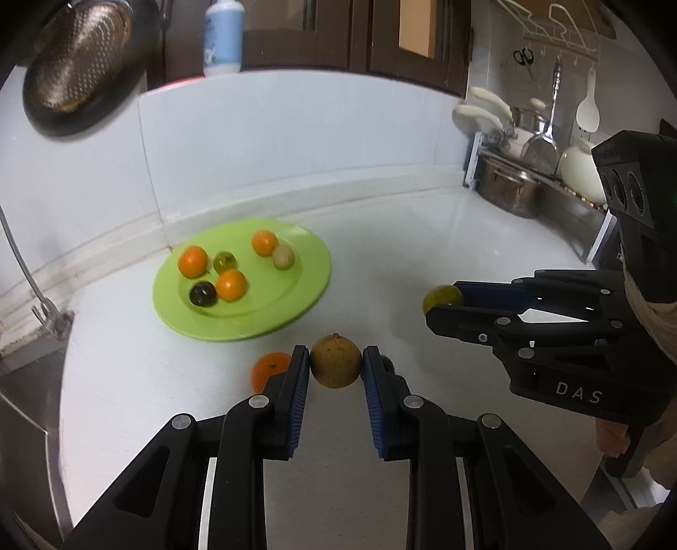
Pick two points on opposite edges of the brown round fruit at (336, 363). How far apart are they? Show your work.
Actual size ≈ 2.6 cm
Opposite edges: (336, 333), (336, 389)
Size in pixels = 389 - 333 = 56 px
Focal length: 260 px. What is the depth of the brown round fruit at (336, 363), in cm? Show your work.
Distance from the camera = focal length × actual size / size in pixels = 260 × 2.6 / 56 = 12.1 cm
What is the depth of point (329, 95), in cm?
33.4
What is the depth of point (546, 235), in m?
0.46
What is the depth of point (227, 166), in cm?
33.4
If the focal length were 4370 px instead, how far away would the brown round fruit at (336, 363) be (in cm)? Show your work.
Distance from the camera = focal length × actual size / size in pixels = 4370 × 2.6 / 56 = 202.9 cm
